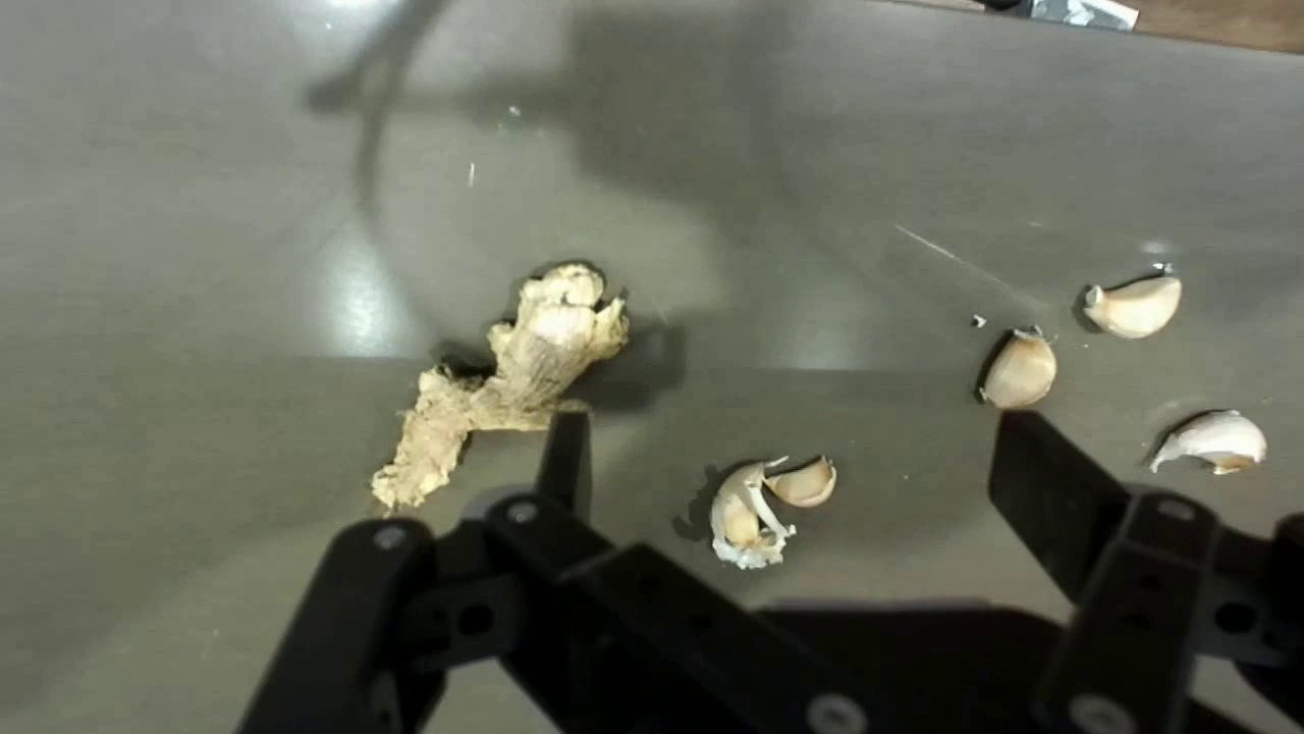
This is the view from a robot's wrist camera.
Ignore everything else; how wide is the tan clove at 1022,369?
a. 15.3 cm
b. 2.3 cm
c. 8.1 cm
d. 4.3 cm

b

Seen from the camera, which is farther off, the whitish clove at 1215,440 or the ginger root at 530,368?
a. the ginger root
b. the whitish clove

b

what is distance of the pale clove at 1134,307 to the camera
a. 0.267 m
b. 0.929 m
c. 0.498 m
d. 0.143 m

a

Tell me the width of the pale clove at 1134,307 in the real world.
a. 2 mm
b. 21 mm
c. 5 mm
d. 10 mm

b

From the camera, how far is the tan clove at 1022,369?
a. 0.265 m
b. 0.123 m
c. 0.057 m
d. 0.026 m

a

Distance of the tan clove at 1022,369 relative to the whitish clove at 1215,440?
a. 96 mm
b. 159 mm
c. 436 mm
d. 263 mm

a

